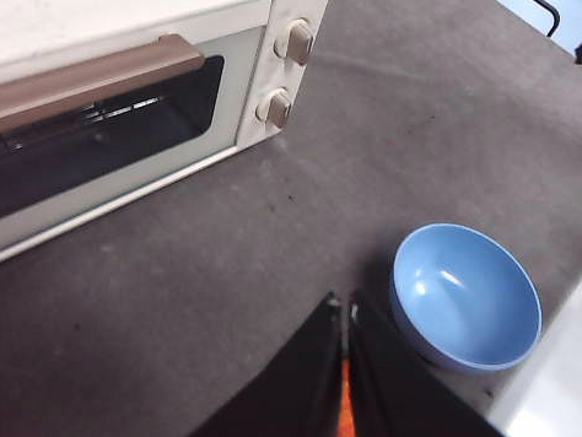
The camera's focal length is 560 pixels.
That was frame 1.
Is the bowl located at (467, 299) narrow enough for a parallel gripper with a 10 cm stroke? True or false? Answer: false
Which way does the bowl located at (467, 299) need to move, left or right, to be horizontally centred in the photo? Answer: left
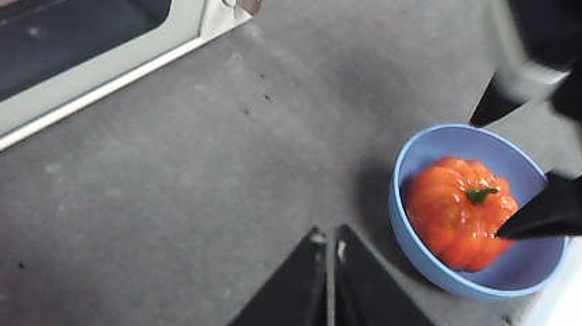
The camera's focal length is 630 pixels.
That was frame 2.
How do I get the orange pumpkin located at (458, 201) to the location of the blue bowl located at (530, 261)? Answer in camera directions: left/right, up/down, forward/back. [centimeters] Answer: right 5.5 cm / down 4.6 cm / forward 1.2 cm
